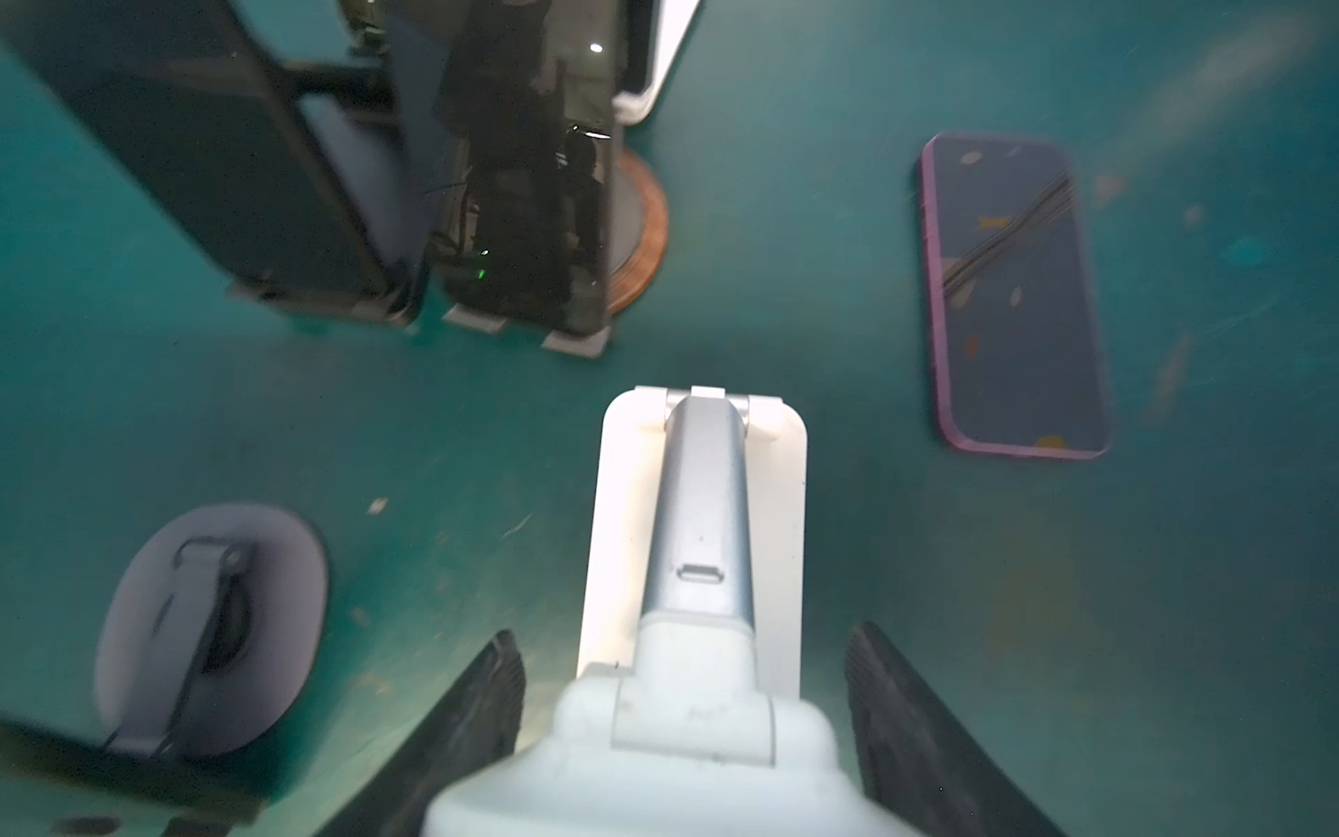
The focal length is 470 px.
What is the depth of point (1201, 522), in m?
0.202
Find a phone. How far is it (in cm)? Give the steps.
Pixel: (1020, 385)
Edge pixels: (1004, 137), (1024, 456)
Size in the image = √((1024 - 1004)² + (456 - 137)²) = 320 px
True size ≈ 15.9 cm
Depth = focal length × true size / size in the image = 470 × 15.9 / 320 = 23.4 cm
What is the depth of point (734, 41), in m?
0.264
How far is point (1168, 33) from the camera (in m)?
0.271
